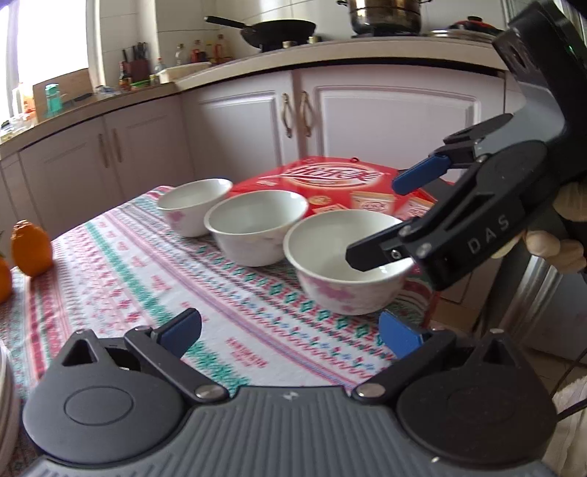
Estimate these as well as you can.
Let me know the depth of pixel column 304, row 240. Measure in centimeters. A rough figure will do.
Its depth is about 24 cm.
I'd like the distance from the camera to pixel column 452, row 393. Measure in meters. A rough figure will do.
The depth is 0.05 m.
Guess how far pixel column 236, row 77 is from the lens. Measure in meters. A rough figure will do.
Depth: 0.80 m.
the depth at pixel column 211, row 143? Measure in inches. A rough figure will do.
Depth: 42 in.
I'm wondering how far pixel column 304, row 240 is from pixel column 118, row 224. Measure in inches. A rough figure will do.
The distance is about 15 in.
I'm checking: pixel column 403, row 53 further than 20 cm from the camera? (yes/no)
Yes.
